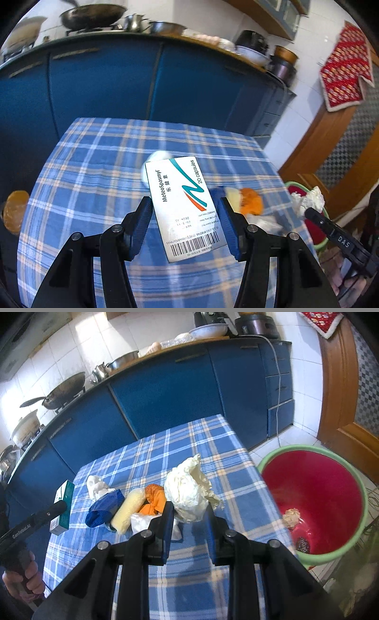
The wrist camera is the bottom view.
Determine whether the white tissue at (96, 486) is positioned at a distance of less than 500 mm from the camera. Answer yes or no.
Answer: yes
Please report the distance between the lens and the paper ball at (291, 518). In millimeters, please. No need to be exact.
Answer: 326 mm
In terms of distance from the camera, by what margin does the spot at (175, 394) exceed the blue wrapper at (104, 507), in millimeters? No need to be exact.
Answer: 383 mm
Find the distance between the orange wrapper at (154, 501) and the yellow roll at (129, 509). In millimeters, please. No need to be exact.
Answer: 42 mm
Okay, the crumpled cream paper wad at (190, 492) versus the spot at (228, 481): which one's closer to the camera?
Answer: the crumpled cream paper wad at (190, 492)
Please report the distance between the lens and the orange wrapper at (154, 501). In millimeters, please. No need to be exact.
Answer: 215 mm
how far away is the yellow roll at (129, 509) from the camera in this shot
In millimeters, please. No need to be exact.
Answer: 209 mm
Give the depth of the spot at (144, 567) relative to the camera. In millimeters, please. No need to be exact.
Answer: 55 mm
